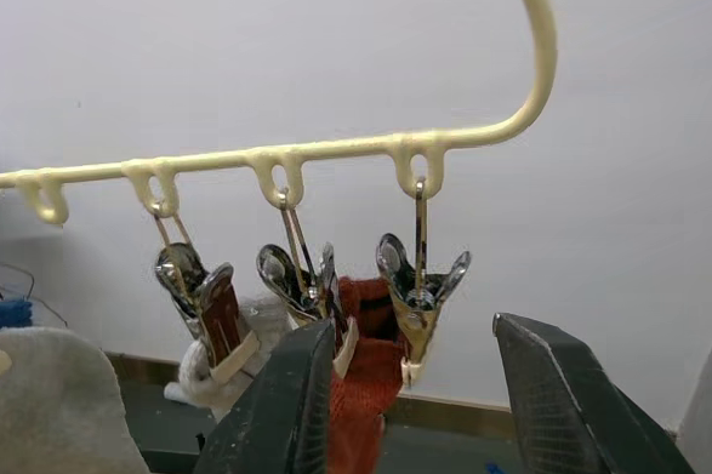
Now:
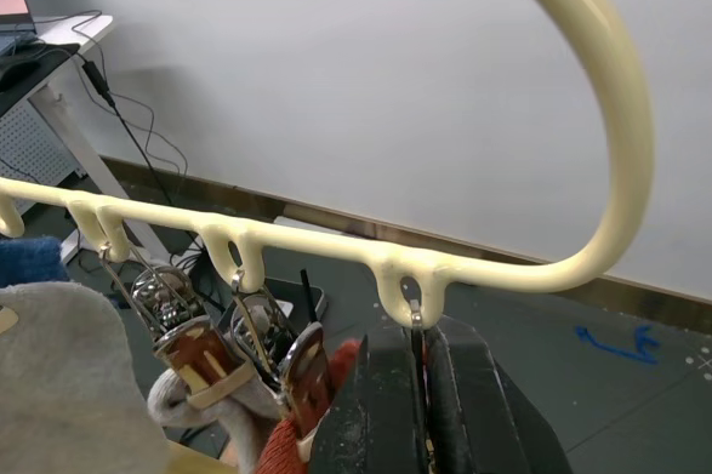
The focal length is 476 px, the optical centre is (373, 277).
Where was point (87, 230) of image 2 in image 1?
moved
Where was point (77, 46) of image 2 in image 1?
out of view
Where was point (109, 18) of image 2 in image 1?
out of view
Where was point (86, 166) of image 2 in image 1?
out of view
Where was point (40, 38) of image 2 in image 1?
out of view
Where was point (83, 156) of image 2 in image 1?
out of view
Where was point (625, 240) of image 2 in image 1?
moved
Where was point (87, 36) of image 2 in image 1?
out of view
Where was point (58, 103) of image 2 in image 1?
out of view
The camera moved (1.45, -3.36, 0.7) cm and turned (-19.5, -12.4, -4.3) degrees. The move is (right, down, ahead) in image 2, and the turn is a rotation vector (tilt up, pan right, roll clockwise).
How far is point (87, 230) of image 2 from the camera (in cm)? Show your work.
In image 1: it moved, so can't triangulate
Depth ≈ 12.6 cm
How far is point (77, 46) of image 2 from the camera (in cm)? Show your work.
In image 1: out of view, so can't triangulate
Depth ≈ 92.3 cm
